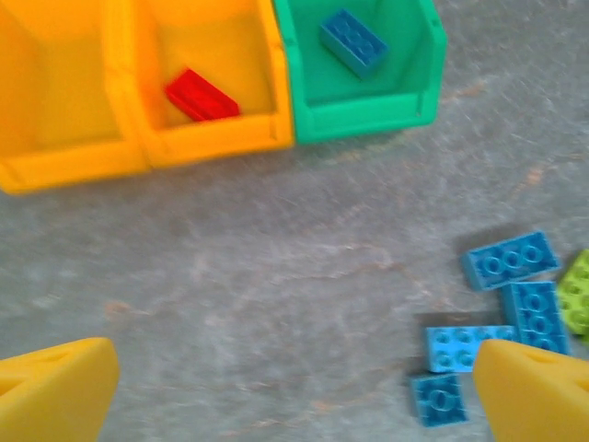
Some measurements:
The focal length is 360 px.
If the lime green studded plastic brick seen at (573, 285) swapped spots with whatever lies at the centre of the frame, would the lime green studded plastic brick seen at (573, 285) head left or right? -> left
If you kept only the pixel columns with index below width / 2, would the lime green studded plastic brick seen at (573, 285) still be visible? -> no
